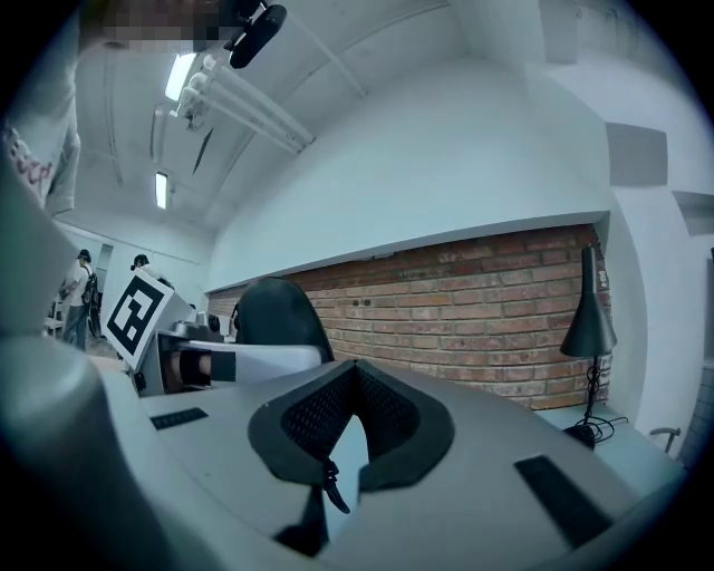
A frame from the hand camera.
So how far away from us is the spot at column 244, row 272 in this picture? Report lengths in inches. 64.2
Tell me how far into the scene the spot at column 399, row 201 sits, measured from the camera. Report lengths in inches. 28.2
Work out how far the spot at column 450, row 296 is from the camera's viewpoint. Report lengths in inches. 24.9
Is the spot at column 434, row 133 nearer the camera than the spot at column 216, row 221, or is it the reverse? spot at column 434, row 133
Is the gap between the camera and the spot at column 311, row 156 smaller than 100 in? Yes or no? Yes.
Quick one: depth of the spot at column 391, row 126? Report lengths in inches. 34.1
distance the spot at column 311, row 156 and the spot at column 391, row 126
Report lengths in inches. 33.2
